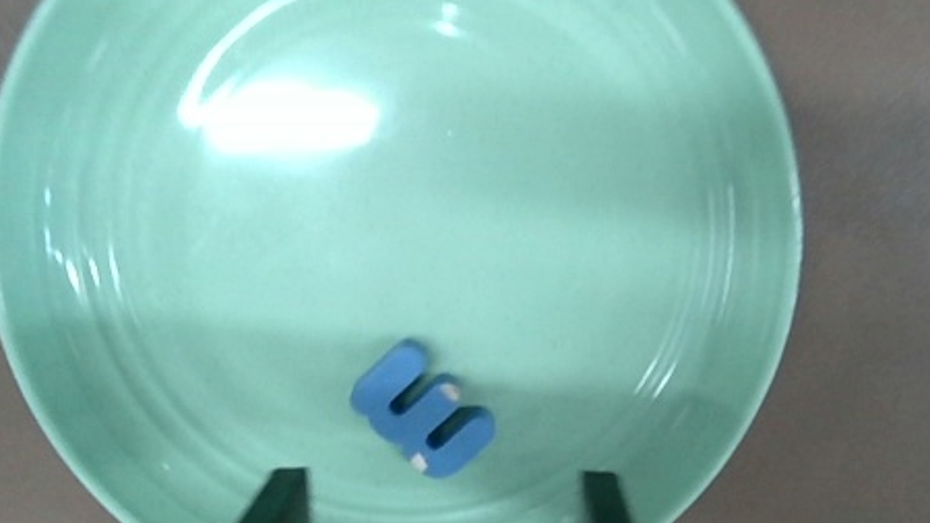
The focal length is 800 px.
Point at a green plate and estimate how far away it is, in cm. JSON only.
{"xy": [137, 42], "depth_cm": 20.1}
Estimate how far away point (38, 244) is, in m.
0.202
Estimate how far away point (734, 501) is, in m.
0.233
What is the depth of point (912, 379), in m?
0.228
